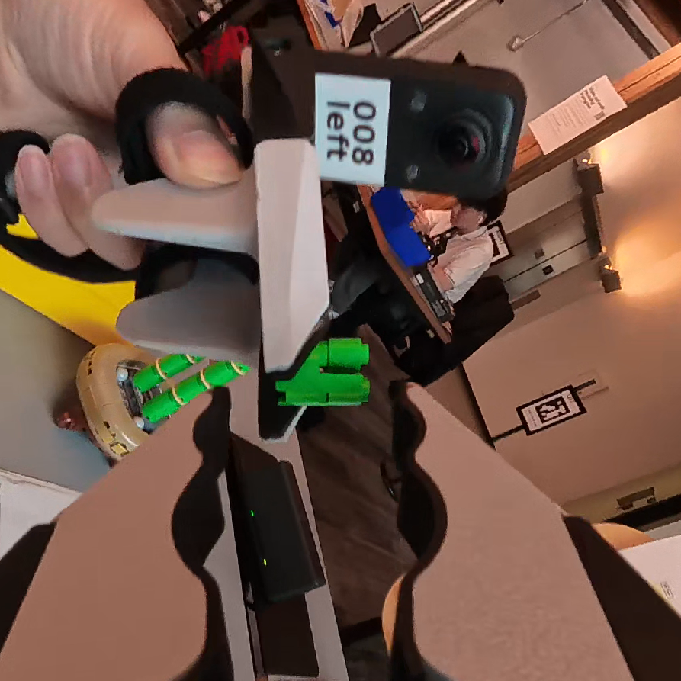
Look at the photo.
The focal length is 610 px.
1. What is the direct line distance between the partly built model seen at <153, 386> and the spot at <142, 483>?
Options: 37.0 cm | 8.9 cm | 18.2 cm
37.0 cm
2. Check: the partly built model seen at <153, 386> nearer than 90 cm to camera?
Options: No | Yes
Yes
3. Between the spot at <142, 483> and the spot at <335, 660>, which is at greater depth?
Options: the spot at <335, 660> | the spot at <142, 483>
the spot at <335, 660>
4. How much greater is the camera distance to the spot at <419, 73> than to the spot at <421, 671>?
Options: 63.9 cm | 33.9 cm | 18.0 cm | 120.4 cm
18.0 cm
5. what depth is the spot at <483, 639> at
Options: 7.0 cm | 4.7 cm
7.0 cm
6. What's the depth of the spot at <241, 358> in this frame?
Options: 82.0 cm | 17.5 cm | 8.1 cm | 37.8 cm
17.5 cm
